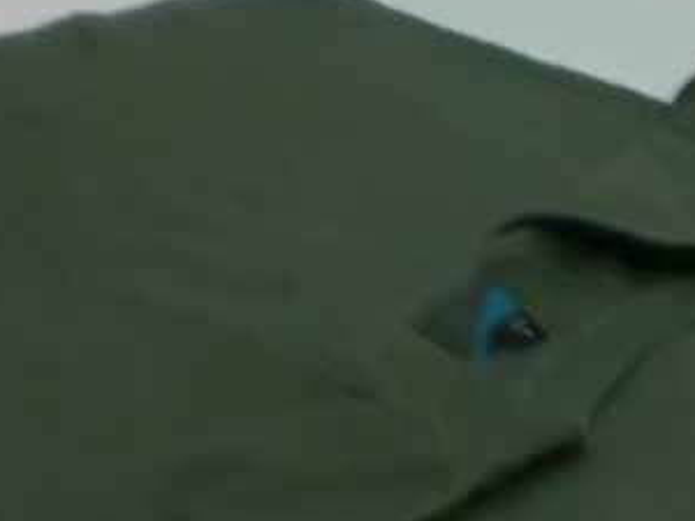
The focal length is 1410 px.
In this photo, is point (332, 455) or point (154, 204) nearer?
point (332, 455)

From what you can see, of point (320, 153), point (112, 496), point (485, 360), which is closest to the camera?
point (112, 496)

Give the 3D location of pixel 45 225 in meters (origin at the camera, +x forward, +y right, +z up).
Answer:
(0.454, -0.098, 0.011)

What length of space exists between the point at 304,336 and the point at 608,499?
0.332 ft

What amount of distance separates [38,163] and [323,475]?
0.620 ft

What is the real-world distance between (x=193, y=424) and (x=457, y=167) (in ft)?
0.697

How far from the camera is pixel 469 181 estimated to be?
539mm

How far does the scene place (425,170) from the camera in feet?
1.783

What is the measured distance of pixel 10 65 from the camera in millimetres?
572

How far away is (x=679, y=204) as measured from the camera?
1.762 feet

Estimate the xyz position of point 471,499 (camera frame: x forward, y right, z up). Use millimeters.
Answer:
(369, 32, -62)

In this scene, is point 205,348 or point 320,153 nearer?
point 205,348

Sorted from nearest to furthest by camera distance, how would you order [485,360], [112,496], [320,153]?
1. [112,496]
2. [485,360]
3. [320,153]

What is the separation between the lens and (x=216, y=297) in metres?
0.433

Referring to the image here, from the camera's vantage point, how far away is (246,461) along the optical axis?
36.1 cm

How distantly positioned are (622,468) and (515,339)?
6.2 centimetres

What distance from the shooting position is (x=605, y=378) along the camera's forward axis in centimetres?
42.5

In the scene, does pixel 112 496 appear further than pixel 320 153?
No

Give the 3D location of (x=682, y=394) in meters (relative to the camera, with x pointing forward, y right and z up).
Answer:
(0.428, 0.100, -0.040)

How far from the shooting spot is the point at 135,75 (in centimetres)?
58.2

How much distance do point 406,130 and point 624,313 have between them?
145 millimetres

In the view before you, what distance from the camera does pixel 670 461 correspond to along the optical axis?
0.396m

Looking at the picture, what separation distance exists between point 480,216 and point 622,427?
5.00 inches
